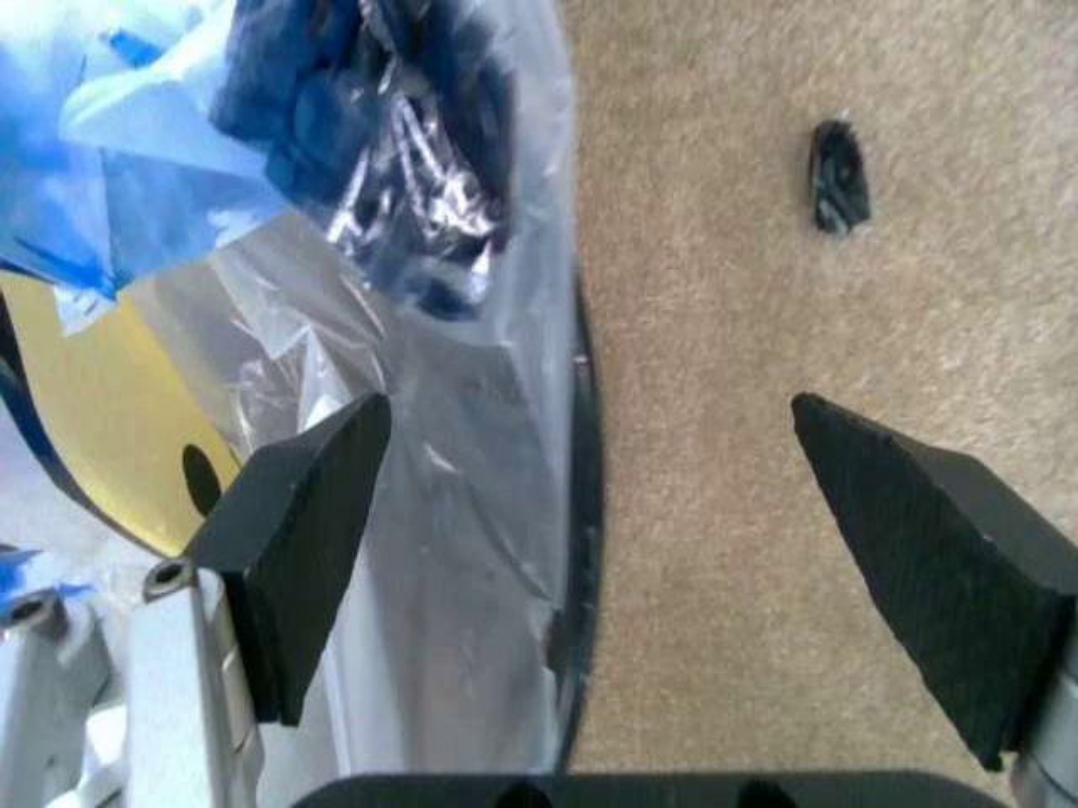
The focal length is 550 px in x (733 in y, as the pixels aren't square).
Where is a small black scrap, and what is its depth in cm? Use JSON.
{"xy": [836, 169], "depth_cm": 33.6}
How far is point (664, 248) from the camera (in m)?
0.366
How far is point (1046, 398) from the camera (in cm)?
31.9
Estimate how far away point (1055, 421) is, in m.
0.318
